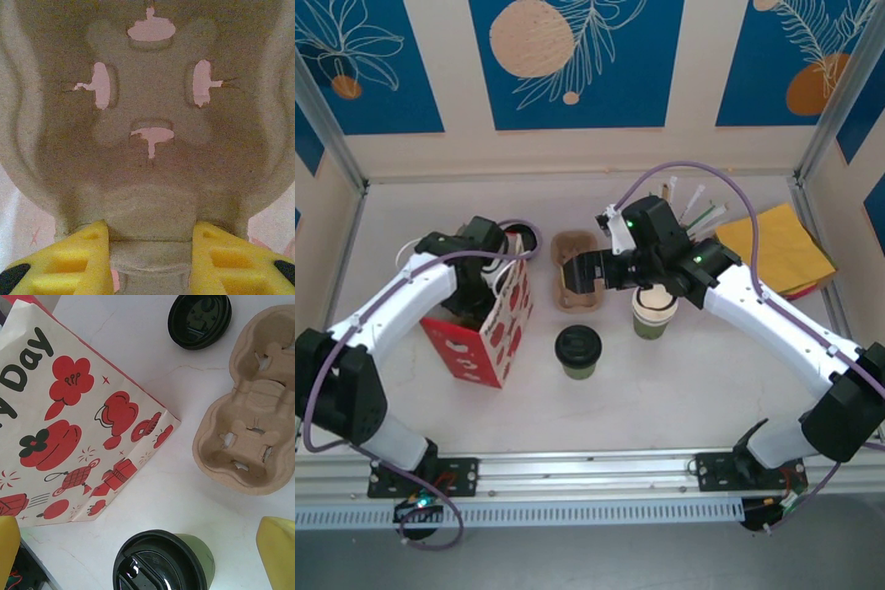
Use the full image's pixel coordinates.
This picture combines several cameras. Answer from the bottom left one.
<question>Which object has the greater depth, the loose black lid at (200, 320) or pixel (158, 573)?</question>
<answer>The loose black lid at (200, 320).</answer>
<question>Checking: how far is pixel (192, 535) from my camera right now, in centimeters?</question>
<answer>Approx. 31.5 centimeters.</answer>
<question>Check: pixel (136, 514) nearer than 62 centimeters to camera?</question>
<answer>Yes.</answer>
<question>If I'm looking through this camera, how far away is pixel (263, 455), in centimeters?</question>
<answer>Approx. 29.2 centimeters.</answer>
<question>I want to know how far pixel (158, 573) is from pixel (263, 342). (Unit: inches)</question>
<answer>Approx. 11.4 inches.</answer>
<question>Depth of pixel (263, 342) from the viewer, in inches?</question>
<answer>Approx. 12.0 inches.</answer>
